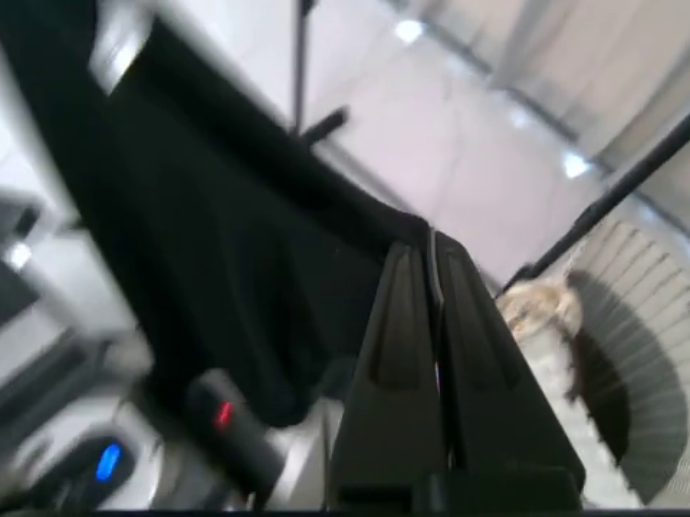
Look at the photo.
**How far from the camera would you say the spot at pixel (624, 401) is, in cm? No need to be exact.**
~96 cm

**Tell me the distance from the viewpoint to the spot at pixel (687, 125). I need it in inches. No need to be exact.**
~22 in

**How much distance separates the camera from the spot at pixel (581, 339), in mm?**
~1048 mm

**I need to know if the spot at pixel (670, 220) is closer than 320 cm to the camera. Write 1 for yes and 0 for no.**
1

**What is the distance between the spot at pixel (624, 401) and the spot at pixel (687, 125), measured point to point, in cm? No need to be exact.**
~65 cm

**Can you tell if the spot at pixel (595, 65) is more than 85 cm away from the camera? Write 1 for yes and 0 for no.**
1

